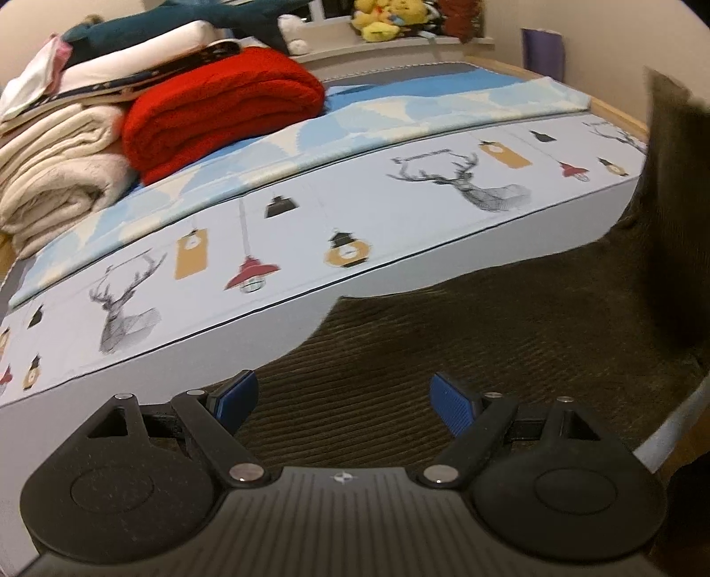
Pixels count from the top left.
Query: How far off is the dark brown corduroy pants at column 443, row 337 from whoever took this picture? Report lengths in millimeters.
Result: 281 millimeters
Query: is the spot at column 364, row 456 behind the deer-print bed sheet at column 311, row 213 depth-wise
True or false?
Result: false
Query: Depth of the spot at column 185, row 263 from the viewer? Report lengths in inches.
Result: 19.6 inches
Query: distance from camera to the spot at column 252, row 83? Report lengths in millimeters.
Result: 680 millimeters
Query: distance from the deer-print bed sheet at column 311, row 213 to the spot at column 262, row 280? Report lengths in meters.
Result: 0.153 meters
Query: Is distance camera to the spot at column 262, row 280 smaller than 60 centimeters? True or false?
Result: true
